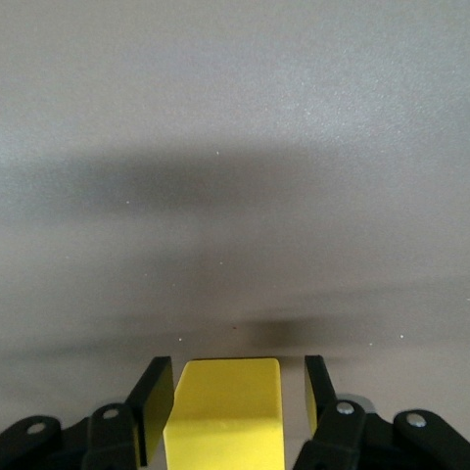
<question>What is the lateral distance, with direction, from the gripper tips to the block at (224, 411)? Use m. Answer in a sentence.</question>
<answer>Lining my fingers up with the block at (224, 411) takes a sideways move of 0.005 m left.</answer>
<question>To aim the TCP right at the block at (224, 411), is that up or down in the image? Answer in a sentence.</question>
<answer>From the wrist cam's viewpoint, getting the tool on the block at (224, 411) means going down.</answer>
